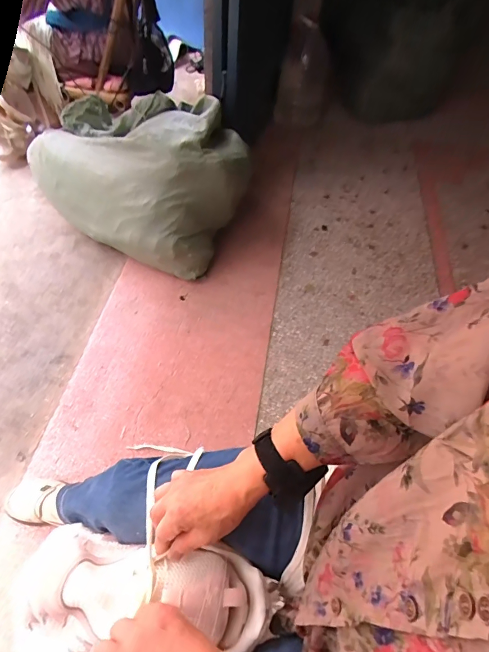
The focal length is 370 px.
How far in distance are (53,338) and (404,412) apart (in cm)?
104.1

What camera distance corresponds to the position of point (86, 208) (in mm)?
1113

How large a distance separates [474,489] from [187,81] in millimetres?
2456

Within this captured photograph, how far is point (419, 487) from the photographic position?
247mm

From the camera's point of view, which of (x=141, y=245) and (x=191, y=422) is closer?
(x=191, y=422)

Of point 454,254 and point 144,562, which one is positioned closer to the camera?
point 144,562

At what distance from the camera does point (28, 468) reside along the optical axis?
84.5cm

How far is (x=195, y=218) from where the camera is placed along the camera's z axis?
1.082 m

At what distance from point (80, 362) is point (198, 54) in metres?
2.103

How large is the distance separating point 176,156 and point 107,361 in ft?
1.949

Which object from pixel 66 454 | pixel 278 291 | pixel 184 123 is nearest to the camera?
pixel 66 454

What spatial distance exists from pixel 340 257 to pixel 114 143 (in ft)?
2.711

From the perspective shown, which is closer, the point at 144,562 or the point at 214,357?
the point at 144,562

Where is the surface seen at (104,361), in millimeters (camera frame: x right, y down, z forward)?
(-388, 99, 1017)

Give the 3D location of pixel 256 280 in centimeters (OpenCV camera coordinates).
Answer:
(4.0, -15.3, 122.7)

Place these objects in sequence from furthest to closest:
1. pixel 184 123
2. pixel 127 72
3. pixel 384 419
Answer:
pixel 127 72
pixel 184 123
pixel 384 419

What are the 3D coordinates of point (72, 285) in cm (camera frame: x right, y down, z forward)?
(-56.3, -13.2, 120.6)

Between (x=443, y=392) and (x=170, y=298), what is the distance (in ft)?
3.198

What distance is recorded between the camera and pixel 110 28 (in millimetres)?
1242

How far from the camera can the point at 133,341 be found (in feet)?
3.464

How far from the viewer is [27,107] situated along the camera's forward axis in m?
1.407

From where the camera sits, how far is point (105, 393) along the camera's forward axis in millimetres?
961

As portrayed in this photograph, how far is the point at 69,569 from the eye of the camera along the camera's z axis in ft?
1.231
